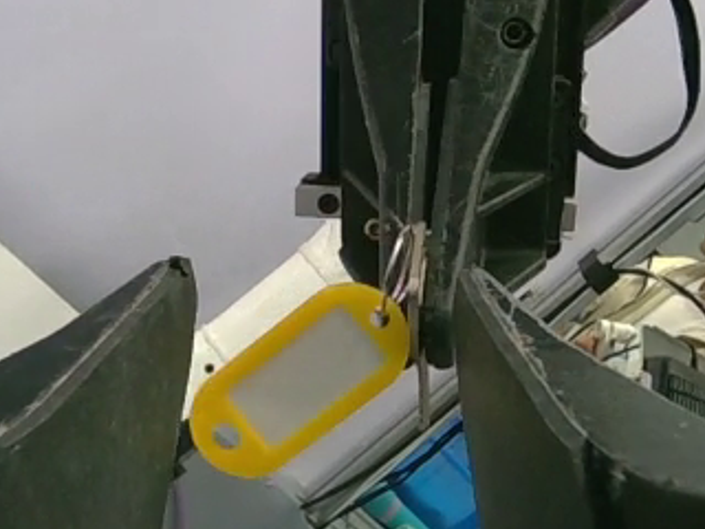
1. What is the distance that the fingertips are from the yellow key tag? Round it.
2 centimeters.
